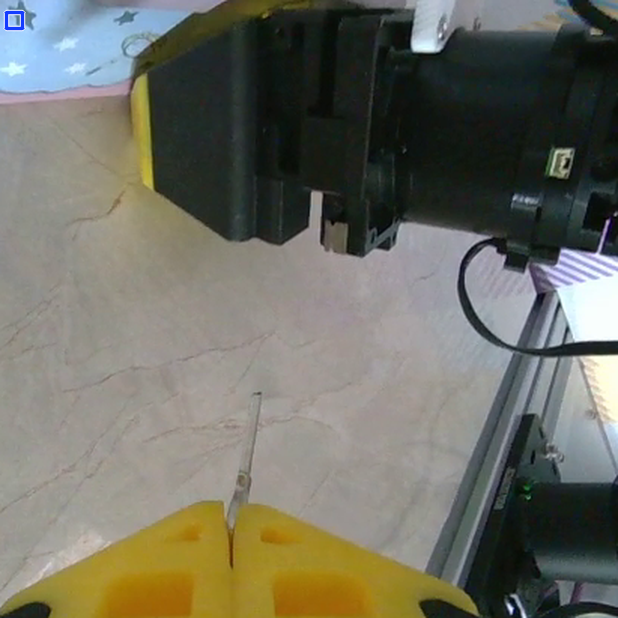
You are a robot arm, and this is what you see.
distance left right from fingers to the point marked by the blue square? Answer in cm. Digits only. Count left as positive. +5.1
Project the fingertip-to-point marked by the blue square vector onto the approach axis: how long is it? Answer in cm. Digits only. 8.7
